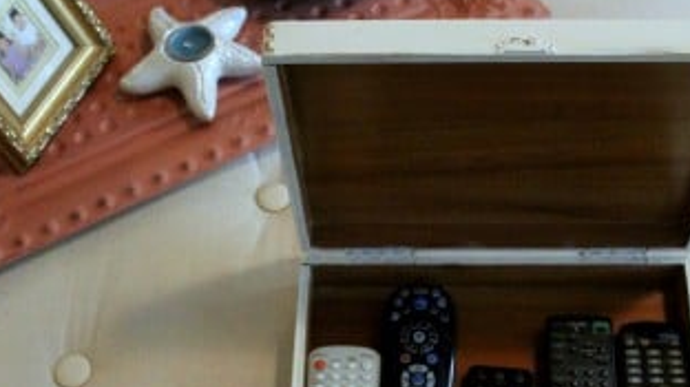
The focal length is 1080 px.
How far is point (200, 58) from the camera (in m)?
0.853
